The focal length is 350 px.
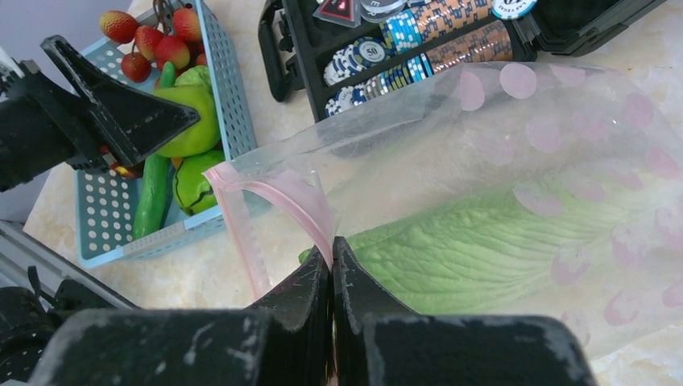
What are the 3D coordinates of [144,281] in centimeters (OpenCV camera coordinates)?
(-25.6, 11.2, 44.8)

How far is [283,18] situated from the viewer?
406mm

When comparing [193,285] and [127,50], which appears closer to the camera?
[193,285]

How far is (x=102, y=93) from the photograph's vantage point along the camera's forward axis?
0.263 metres

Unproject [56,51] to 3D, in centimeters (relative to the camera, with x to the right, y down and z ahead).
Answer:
(-19.6, -9.9, 23.7)

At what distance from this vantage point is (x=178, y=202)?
1.196ft

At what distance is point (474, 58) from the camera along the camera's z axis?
0.304 meters

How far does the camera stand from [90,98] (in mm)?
252

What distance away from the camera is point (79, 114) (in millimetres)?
253

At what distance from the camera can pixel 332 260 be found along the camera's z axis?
11.6 cm

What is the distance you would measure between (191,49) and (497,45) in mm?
353

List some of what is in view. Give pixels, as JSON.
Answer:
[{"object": "white-green long vegetable", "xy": [476, 257]}, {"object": "clear zip-top bag", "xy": [515, 161]}]

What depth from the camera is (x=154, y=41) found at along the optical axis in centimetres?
42.1

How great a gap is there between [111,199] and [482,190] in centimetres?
42.7

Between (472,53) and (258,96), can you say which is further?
(258,96)

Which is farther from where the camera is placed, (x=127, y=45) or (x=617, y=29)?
(x=127, y=45)

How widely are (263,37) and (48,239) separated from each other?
0.446m

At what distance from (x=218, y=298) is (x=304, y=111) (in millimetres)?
245
